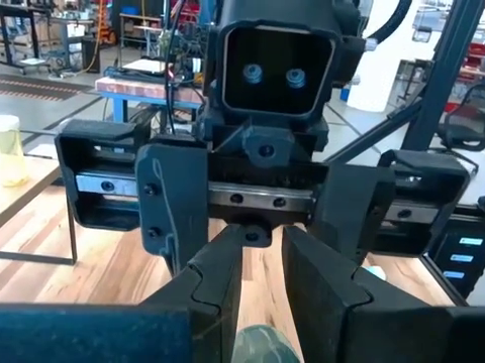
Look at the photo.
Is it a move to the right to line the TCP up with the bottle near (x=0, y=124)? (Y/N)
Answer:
N
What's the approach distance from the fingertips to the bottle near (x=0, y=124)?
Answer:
Approx. 19.2 cm
